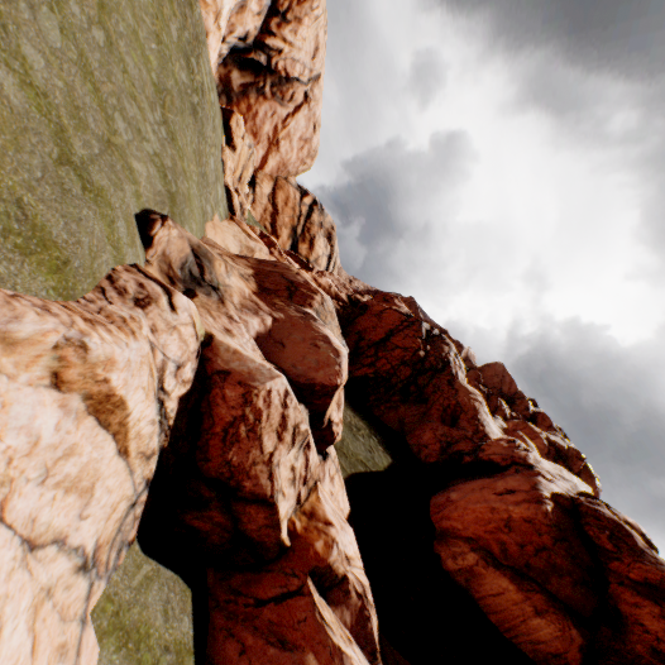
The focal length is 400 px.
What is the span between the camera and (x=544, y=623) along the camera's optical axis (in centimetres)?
1869

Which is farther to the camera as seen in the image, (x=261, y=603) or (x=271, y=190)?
(x=271, y=190)

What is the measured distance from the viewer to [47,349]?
649 centimetres

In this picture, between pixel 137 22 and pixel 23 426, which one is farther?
pixel 137 22

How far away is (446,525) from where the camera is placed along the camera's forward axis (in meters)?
23.3

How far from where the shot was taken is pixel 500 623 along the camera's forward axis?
19.1m

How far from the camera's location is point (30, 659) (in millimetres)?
6071

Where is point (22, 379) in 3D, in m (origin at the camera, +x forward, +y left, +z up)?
(6.19, 4.79, -0.73)

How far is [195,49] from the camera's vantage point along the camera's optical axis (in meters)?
22.7

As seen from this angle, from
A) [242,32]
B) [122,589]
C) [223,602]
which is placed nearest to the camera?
[122,589]

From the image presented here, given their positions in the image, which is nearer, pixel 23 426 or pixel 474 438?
pixel 23 426

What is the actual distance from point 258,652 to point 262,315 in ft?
35.2

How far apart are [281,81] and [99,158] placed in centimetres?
4621

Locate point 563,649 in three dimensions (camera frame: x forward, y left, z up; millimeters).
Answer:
(18328, -10216, -14013)

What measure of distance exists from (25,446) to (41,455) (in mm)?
351

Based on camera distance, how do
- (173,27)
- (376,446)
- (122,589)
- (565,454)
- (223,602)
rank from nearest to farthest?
(122,589) < (223,602) < (173,27) < (376,446) < (565,454)

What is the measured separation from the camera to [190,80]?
2166cm

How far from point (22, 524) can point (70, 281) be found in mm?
4668

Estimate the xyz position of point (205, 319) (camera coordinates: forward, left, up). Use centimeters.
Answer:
(1356, 428, 46)

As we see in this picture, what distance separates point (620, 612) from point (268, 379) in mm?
20639

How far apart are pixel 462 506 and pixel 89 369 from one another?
73.8 ft

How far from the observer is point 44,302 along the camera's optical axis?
23.8ft

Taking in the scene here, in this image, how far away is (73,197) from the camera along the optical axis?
9.16 metres
